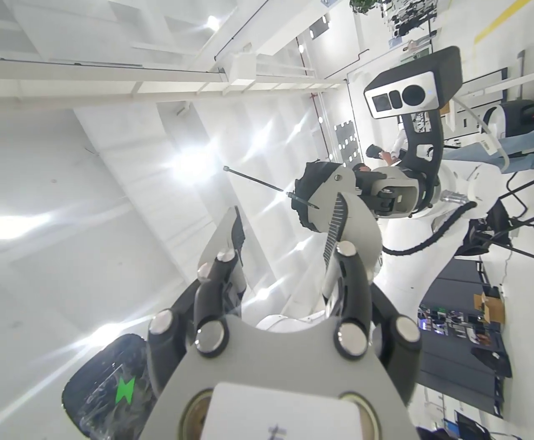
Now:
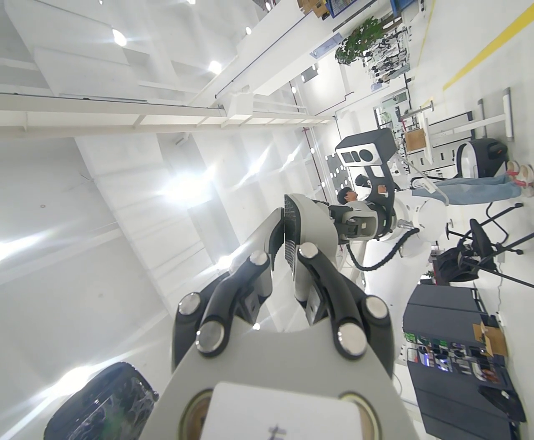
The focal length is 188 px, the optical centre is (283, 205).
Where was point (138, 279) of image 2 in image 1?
[152, 250]
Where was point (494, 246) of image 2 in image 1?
[510, 220]
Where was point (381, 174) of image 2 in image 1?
[426, 128]
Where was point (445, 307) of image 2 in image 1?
[448, 279]
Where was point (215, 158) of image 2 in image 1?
[218, 130]
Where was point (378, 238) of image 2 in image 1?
[411, 215]
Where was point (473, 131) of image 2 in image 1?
[505, 91]
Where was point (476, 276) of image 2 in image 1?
[486, 251]
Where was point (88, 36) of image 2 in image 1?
out of view
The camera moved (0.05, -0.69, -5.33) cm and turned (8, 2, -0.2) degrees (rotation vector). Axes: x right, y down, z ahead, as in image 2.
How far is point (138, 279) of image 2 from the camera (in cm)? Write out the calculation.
Match in image 1: (152, 250)
Lens distortion: small
Corrected for the turn = (152, 250) rotated by (-8, -2, 0.2) degrees = (135, 280)
Shift in x = 135 - 138 = -3 px, too small to triangulate
Depth by eye ≈ 386.8 cm
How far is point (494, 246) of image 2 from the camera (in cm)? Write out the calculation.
Match in image 1: (510, 220)
Lens distortion: small
Corrected for the turn = (510, 220) rotated by (-8, -2, 0.2) degrees = (499, 247)
Shift in x = 499 - 494 = 5 px, too small to triangulate
Depth by eye ≈ 208.1 cm
